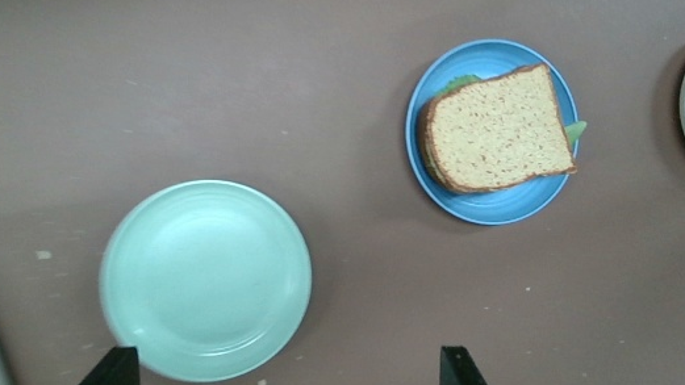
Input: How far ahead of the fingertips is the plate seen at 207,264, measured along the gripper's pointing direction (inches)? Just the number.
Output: 13.6
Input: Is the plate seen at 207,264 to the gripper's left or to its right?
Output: left
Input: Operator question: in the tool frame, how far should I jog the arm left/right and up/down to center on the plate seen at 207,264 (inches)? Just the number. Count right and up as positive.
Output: [-4.3, -2.7]
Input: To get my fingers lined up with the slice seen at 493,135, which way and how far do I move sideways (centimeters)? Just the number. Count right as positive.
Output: 17.7
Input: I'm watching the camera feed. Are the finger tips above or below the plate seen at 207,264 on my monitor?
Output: Below
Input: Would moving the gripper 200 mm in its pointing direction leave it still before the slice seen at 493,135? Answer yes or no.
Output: Yes
